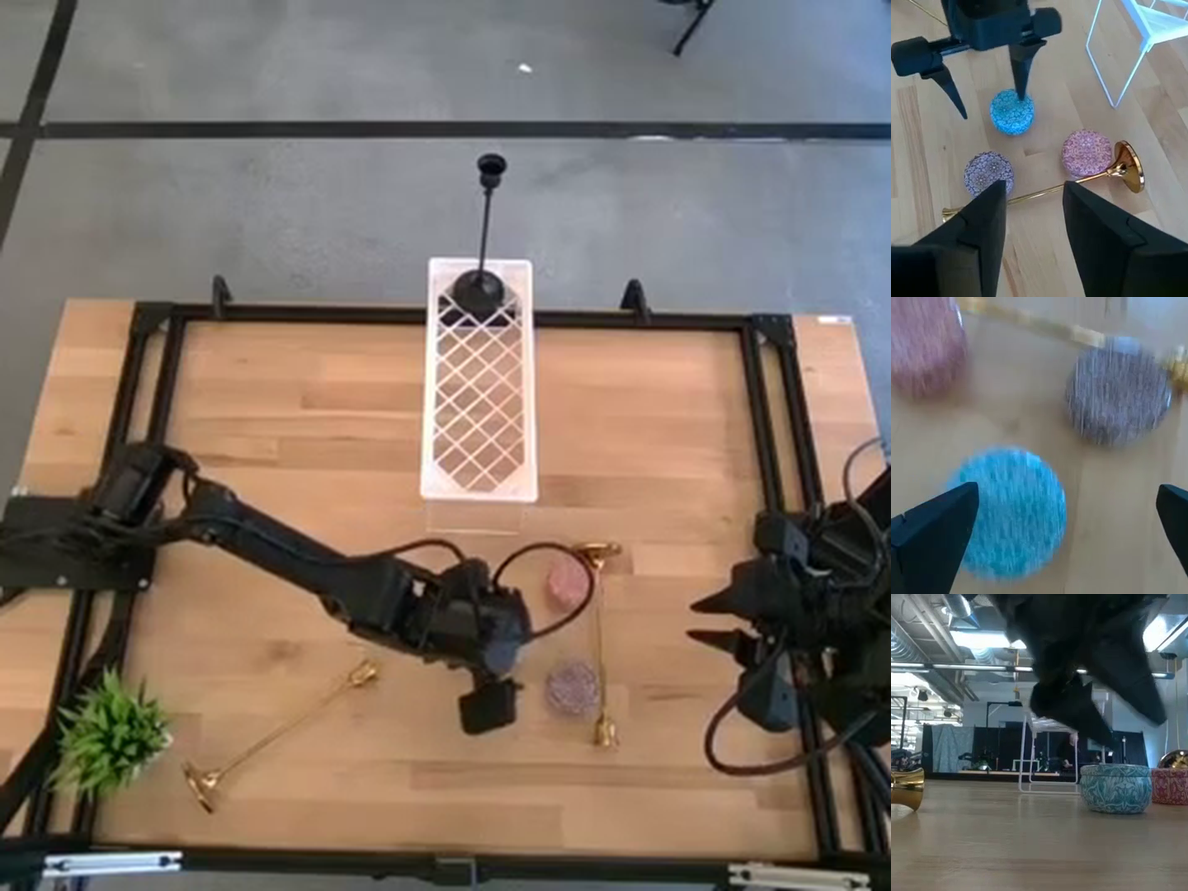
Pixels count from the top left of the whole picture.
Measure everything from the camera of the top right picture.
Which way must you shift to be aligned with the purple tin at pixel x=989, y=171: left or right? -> left
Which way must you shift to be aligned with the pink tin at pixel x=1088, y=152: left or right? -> right
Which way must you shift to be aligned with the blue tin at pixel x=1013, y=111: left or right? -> left
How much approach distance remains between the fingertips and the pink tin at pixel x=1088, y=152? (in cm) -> approximately 21.9 cm
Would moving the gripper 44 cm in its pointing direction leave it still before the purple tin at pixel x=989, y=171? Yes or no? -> no
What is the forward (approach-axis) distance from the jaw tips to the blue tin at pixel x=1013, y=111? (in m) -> approximately 0.266 m
